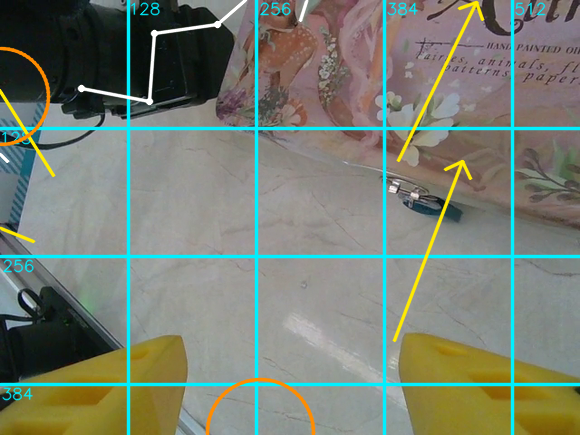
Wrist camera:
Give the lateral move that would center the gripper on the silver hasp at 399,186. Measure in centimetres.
Right by 5.0 cm
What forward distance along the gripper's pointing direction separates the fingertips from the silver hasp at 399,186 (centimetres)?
About 8.6 cm
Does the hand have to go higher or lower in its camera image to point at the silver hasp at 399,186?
Up
